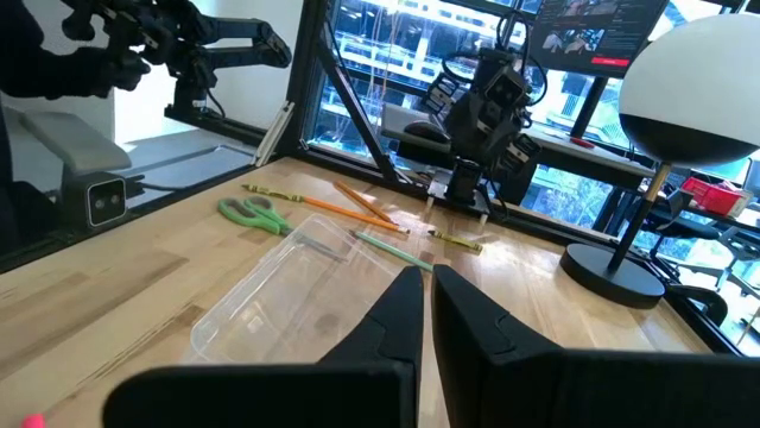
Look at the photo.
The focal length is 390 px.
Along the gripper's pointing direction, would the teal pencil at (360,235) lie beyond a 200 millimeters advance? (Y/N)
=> Y
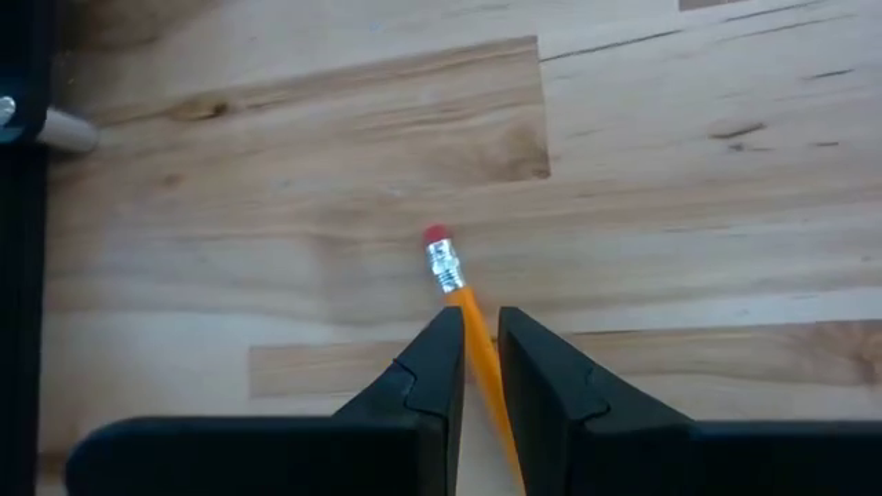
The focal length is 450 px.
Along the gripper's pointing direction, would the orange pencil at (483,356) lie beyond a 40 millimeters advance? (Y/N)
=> N
